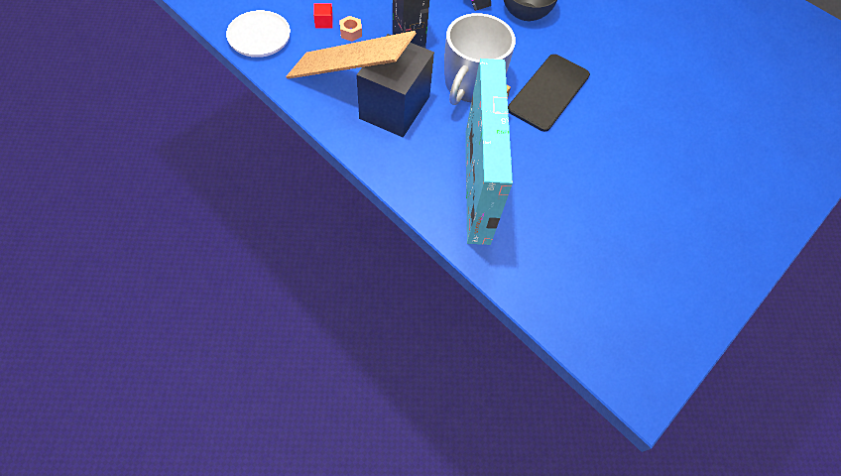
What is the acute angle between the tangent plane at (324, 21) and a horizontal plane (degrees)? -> 90 deg
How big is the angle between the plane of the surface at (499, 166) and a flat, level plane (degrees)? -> 0 deg
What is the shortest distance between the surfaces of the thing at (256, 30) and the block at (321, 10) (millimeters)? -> 39 millimetres
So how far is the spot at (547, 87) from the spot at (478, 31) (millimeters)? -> 130 millimetres
